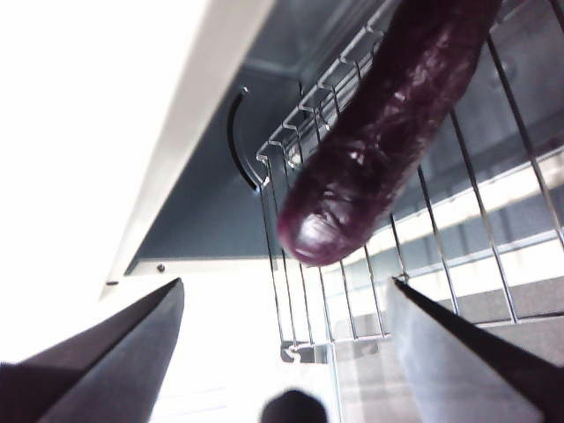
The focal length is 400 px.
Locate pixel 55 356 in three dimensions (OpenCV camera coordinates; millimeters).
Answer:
(-47, 29, 80)

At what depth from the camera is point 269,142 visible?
34.2 cm

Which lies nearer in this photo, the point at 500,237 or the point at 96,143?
the point at 96,143

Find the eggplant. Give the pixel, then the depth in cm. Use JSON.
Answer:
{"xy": [380, 142], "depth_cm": 14.3}

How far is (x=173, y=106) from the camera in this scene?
0.09 metres

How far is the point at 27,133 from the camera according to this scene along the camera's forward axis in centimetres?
13.7

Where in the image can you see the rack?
(458, 220)

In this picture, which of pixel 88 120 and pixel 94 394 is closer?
pixel 94 394

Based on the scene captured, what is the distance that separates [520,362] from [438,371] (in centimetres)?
2.2

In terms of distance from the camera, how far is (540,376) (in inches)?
2.66

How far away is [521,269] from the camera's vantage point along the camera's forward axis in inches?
8.62

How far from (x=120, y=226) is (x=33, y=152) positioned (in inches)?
1.59

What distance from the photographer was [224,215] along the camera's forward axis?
0.33 metres

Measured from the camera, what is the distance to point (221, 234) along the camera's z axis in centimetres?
32.2

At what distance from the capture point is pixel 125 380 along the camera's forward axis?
3.58 inches

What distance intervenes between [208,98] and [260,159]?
26.0cm

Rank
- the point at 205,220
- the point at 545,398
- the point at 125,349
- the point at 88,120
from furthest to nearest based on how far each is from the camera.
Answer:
the point at 205,220, the point at 88,120, the point at 125,349, the point at 545,398

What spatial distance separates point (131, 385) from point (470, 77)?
0.14 meters

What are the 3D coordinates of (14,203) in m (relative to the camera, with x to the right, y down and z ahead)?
(-0.112, -0.003, 0.162)
